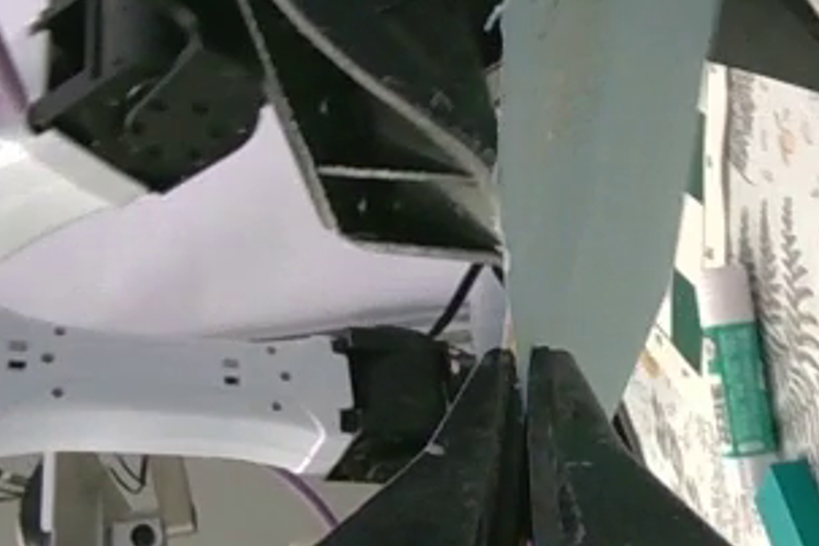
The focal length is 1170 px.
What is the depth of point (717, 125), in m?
0.44
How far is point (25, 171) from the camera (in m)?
0.42
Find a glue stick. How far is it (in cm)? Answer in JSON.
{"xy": [723, 293], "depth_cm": 42.8}
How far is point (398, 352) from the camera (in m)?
0.67
